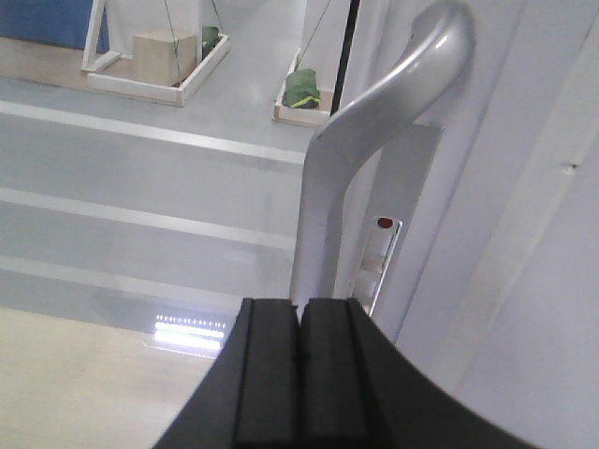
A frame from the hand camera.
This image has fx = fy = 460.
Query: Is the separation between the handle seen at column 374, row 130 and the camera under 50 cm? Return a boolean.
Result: true
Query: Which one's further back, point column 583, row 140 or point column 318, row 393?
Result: point column 583, row 140
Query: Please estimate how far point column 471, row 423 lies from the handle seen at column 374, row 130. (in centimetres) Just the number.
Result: 14.3
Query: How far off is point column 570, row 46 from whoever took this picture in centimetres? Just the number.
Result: 21.3
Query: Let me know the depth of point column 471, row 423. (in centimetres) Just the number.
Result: 6.8
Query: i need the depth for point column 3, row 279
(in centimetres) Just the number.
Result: 36.0
